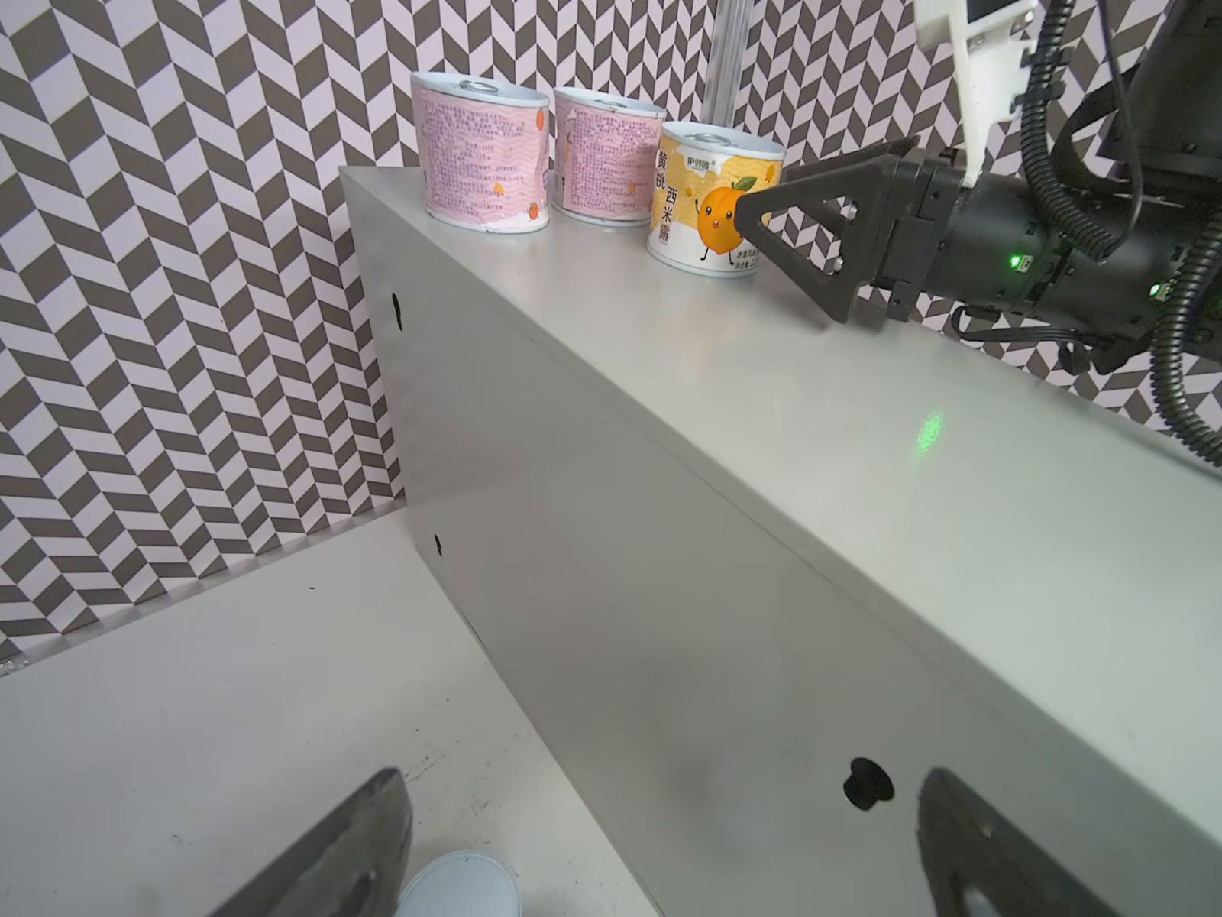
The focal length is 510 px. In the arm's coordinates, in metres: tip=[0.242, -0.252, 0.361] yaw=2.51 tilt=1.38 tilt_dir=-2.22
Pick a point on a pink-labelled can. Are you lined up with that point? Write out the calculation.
Pink-labelled can: pixel (606, 128)
Where the gripper would land if lowered straight down: (649, 796)
Error right in the image ≈ -0.035 m
Error up in the image ≈ 0.342 m
Image right, in the arm's axes = (cos(yaw), sin(yaw)) = (cos(2.51), sin(2.51)) = (-0.807, 0.590)
Image up, in the arm's axes = (-sin(yaw), cos(yaw)) = (-0.590, -0.807)
Move = error right · image right + error up · image up = -0.035 · (-0.807, 0.590) + 0.342 · (-0.590, -0.807) = (-0.174, -0.297) m
Target = tip + move = (0.242, -0.252) + (-0.174, -0.297) = (0.068, -0.549) m
Length of the move = √((-0.174)² + (-0.297)²) = 0.344 m
Lined up (within 0.02 m)? 0.344 ≥ 0.02, so no
